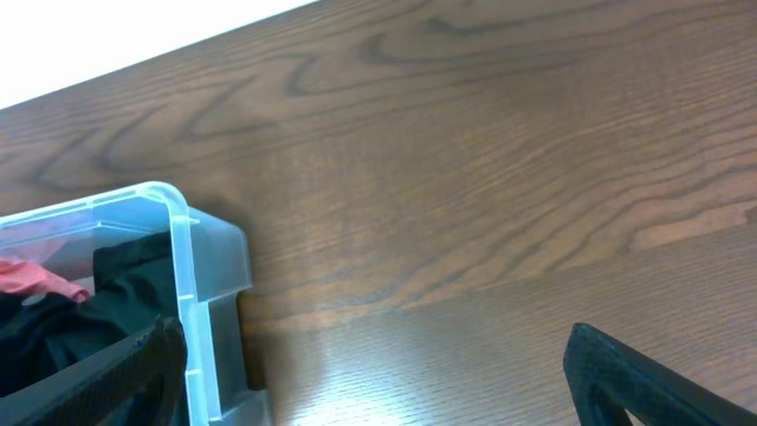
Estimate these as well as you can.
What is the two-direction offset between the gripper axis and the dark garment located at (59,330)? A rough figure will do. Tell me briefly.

Move 11 inches left and 7 inches down.

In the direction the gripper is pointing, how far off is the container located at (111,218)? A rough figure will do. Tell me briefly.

Close to 8 inches.

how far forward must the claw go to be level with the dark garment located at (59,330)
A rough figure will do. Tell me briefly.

The dark garment located at (59,330): 8 inches.

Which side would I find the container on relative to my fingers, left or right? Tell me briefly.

That's left.

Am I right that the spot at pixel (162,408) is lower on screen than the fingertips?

Yes.

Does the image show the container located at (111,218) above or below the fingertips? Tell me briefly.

The container located at (111,218) appears above the fingertips in the image.

